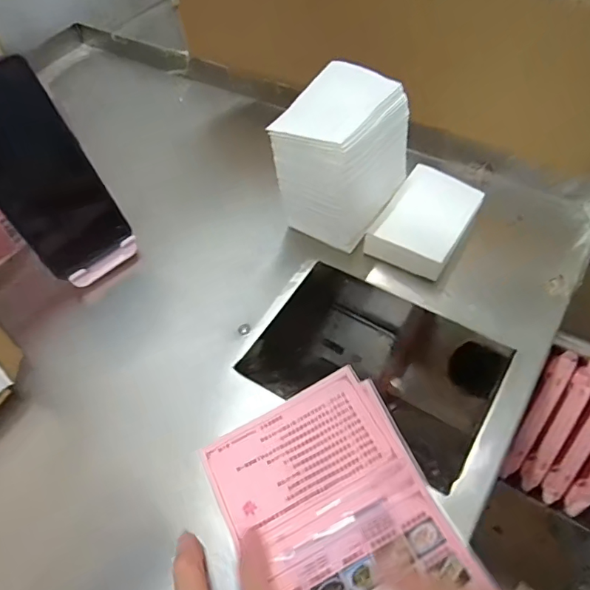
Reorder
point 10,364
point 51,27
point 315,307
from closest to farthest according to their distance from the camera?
1. point 10,364
2. point 315,307
3. point 51,27

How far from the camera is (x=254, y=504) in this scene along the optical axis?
30.5 centimetres

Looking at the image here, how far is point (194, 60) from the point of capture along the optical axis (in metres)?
0.580

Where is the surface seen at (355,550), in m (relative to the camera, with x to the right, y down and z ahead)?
(0.036, 0.152, 0.283)

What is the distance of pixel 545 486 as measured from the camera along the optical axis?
385 mm

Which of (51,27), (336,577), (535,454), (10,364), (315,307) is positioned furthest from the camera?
(51,27)

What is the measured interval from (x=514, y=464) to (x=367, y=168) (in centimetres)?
27.0

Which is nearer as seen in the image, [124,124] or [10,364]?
[10,364]

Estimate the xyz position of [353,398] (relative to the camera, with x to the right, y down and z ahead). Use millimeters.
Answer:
(41, 72, 334)

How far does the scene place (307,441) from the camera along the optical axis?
32.5 centimetres

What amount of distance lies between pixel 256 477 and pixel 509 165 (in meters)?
0.358

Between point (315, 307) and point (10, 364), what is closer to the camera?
point (10, 364)

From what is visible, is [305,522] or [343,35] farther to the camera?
[343,35]

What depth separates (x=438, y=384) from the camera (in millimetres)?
496

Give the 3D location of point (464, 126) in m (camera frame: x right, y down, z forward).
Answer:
(0.161, -0.160, 0.451)

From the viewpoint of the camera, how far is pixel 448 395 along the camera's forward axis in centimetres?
49.2

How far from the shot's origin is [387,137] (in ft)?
1.279

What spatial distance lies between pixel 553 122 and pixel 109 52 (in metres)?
0.590

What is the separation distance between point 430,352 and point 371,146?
233 millimetres

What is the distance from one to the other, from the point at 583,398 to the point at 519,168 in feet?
0.695

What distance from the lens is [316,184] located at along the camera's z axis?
0.383 m

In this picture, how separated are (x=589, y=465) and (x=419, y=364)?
175mm

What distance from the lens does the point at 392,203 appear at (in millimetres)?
414
